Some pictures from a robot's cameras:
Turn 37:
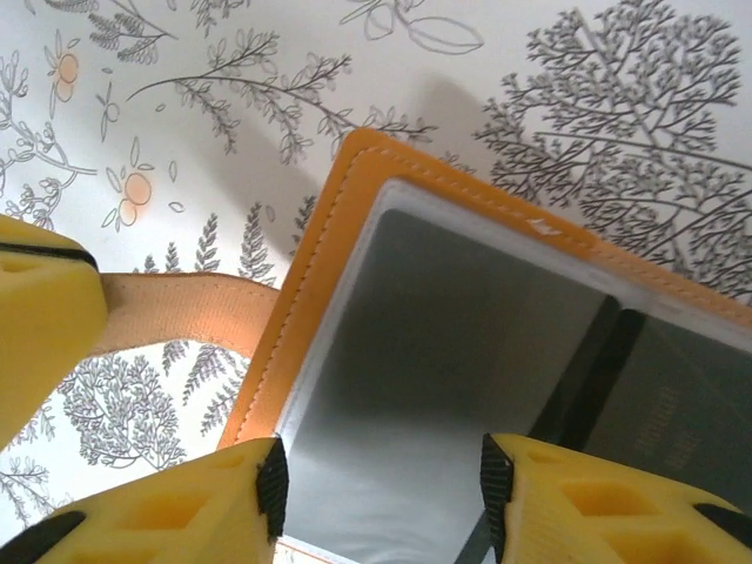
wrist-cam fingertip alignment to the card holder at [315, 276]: 0.015 metres to the left and 0.029 metres up.
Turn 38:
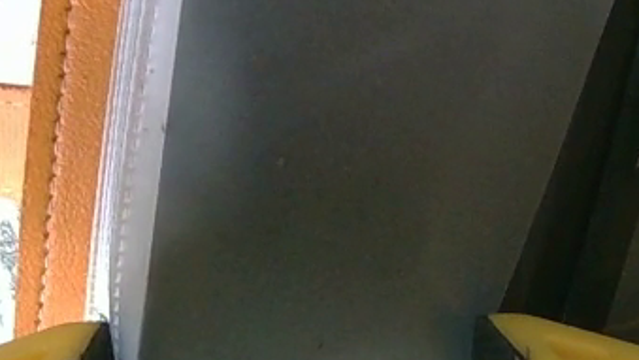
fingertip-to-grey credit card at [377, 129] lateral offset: 0.009 metres to the right.
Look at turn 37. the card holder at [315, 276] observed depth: 0.104 metres.
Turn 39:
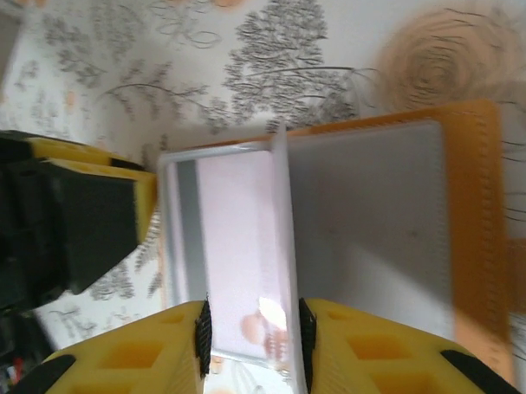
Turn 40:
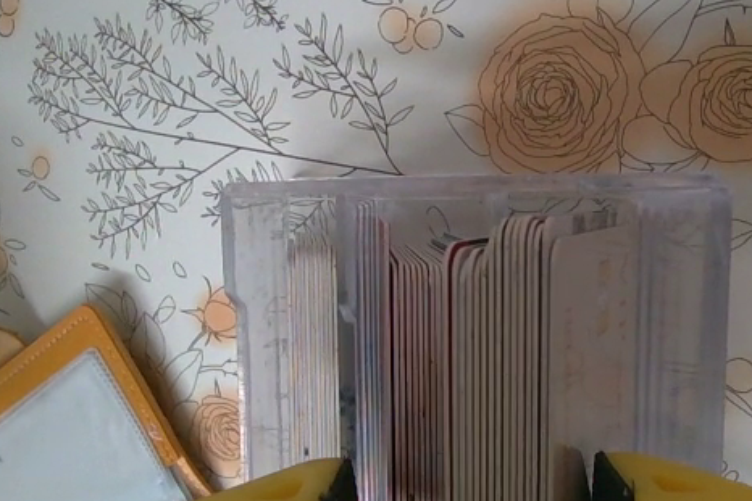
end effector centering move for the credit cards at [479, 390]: 0.001 metres to the right and 0.015 metres up.
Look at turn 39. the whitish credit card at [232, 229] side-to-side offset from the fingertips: 0.009 metres to the left.
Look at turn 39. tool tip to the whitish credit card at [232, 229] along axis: 0.053 metres.
